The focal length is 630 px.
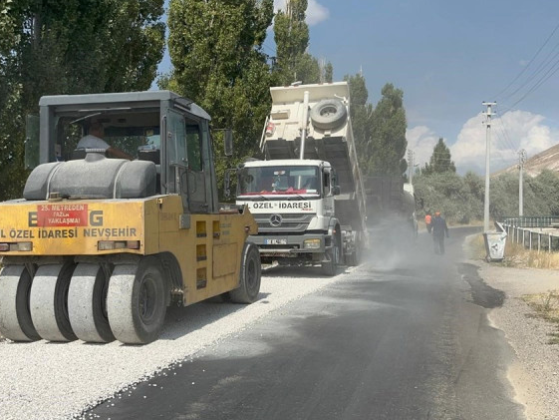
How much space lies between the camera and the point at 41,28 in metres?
13.2

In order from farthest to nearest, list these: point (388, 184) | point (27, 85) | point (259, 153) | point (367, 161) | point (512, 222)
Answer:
point (367, 161)
point (512, 222)
point (388, 184)
point (259, 153)
point (27, 85)

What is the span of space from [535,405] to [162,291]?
4.42 m

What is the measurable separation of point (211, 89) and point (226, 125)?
1.25 metres

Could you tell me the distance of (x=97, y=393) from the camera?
5416 mm

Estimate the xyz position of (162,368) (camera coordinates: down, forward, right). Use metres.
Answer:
(1.58, 6.30, -1.16)

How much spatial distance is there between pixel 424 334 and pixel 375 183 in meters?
14.1

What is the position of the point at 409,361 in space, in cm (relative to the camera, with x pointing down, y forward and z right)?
(161, 666, 137)

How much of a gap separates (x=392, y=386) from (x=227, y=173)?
12.5 m

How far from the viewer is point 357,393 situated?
5.48 metres

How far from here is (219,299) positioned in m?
10.8

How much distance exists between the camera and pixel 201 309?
33.2 ft

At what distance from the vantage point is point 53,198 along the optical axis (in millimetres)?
7364

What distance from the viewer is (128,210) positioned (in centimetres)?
694

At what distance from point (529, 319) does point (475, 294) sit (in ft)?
9.77

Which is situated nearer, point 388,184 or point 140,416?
point 140,416

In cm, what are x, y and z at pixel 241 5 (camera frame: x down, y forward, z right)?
(-664, 2039, -123)

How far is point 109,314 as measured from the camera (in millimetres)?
7121

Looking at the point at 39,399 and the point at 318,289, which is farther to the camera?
the point at 318,289

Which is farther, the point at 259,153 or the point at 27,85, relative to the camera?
the point at 259,153

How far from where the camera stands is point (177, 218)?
780 centimetres

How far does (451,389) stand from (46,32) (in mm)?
10963

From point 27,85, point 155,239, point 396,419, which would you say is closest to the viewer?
point 396,419
